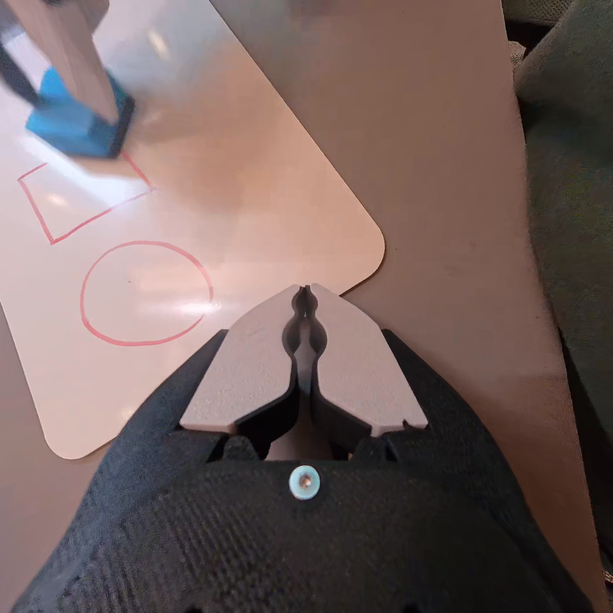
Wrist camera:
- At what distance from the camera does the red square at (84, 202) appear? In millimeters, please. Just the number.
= 177
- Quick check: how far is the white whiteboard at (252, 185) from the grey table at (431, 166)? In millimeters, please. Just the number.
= 110
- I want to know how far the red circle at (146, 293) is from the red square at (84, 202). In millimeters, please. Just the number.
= 84
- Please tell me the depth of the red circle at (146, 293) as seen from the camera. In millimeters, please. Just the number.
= 161
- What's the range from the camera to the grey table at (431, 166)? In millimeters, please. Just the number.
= 153
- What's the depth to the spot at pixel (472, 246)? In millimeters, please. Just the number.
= 143
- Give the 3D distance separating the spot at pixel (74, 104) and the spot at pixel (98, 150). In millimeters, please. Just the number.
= 27
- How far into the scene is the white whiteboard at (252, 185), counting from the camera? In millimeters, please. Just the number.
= 165
